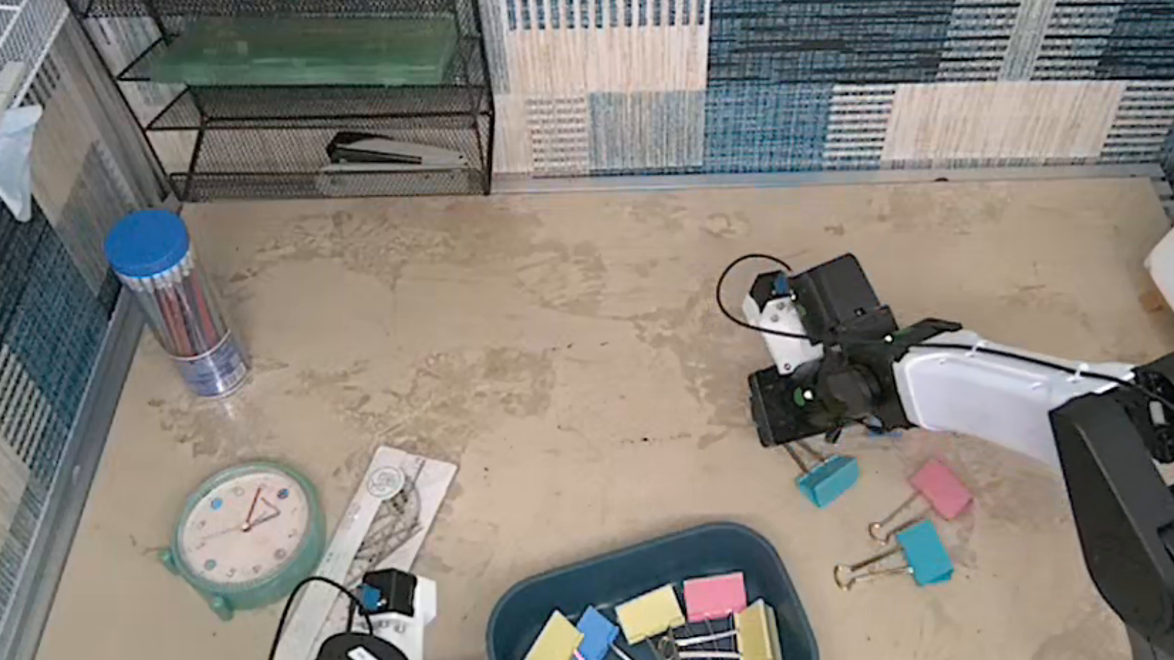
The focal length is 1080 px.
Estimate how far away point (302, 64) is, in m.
0.960
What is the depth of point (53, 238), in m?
1.065
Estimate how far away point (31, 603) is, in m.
0.979
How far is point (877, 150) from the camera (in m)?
1.251
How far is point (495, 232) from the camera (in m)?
1.193
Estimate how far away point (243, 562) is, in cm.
91.3
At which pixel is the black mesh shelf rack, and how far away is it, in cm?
(272, 34), 109.7 cm
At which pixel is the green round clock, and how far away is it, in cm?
(250, 531), 93.6 cm
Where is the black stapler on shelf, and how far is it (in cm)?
(346, 145), 111.9 cm
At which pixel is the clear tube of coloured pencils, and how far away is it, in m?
(148, 248), 0.929 m
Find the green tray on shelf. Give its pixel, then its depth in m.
(336, 46), 0.987 m
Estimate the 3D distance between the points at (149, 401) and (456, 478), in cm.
32.0
